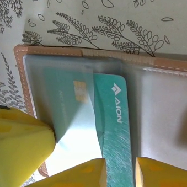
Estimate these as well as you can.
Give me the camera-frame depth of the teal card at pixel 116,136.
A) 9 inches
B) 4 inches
B
